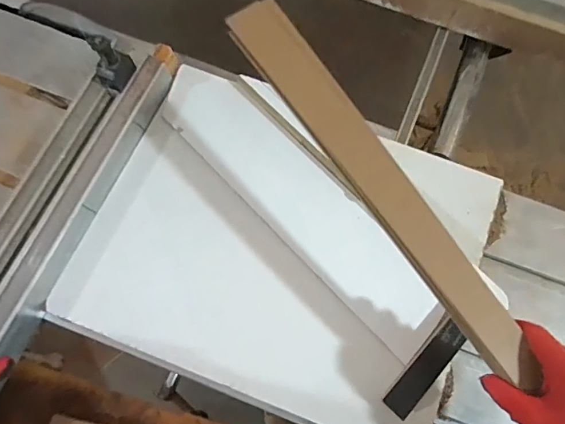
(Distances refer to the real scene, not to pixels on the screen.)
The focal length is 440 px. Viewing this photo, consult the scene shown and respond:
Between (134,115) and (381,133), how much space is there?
1.222 ft

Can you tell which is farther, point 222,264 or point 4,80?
point 4,80

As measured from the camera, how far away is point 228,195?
66.2 centimetres

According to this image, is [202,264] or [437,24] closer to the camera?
[202,264]

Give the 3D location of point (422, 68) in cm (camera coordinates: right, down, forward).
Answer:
(24.0, -23.7, 75.2)

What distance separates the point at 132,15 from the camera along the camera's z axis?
0.833m

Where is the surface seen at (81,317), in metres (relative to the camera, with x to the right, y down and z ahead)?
(-0.266, 0.146, 0.611)

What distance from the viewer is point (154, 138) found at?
27.43 inches

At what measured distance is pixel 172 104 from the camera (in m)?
0.720

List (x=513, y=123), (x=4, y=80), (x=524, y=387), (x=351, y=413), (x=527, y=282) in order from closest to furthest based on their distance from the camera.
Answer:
(x=524, y=387) < (x=351, y=413) < (x=527, y=282) < (x=4, y=80) < (x=513, y=123)

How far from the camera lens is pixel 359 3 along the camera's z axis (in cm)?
85.9

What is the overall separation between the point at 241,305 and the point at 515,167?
1509 millimetres

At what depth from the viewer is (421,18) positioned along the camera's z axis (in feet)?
2.636

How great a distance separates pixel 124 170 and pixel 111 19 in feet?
1.040

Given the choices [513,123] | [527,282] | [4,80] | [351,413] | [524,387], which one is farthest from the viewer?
[513,123]

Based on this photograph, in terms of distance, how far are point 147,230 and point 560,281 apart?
0.603 m

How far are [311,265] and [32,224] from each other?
36.9cm

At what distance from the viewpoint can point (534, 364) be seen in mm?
383

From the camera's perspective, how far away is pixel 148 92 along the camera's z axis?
691mm

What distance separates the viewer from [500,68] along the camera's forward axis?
165.2cm

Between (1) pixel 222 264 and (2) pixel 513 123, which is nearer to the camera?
(1) pixel 222 264

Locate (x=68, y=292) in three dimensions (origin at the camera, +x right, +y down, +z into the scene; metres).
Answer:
(-0.283, 0.113, 0.616)

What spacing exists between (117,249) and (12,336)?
16.6 cm
